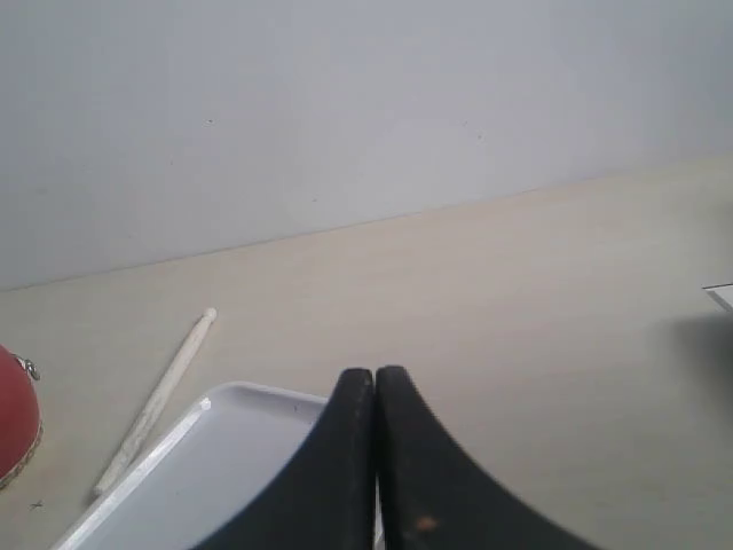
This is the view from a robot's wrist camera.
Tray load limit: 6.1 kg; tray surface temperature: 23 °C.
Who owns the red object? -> Can't tell from the photo.
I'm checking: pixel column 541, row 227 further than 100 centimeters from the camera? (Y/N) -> N.
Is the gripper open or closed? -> The gripper looks closed, with its two dark fingers together.
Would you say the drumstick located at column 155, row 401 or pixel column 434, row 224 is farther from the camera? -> Pixel column 434, row 224.
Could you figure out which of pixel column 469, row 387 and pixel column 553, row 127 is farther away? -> Pixel column 553, row 127.
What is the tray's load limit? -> 6.1 kg
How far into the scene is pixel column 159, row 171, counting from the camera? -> 66.4 centimeters.
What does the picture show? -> Dark gripper fingers reach over a light tray on a beige surface, with a pale stick and part of a rounded red object to the left and a plain pale wall behind.
